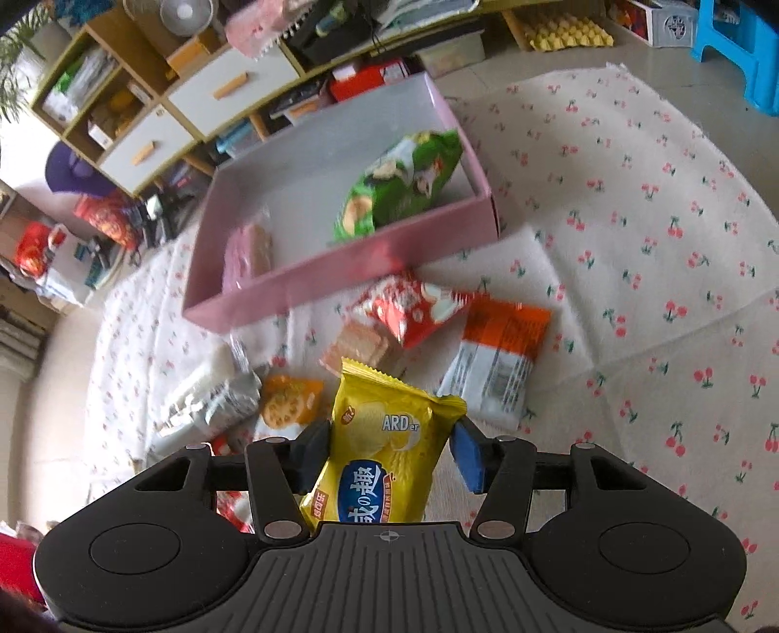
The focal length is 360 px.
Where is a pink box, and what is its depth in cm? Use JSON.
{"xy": [301, 174], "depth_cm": 35.6}
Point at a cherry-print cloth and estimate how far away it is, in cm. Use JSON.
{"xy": [634, 229], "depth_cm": 20.0}
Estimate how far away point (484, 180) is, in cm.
20.8
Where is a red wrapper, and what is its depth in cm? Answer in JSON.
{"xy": [412, 308], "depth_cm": 21.1}
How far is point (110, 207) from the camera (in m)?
1.072
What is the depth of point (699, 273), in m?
0.170
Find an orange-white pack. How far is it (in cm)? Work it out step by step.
Location: (488, 372)
Opposite edges: (459, 347), (530, 370)
Size in pixels = √((530 - 459)² + (370 - 347)²) = 75 px
True size ≈ 4.3 cm
Distance = focal length × true size / size in pixels = 360 × 4.3 / 75 = 20.6 cm
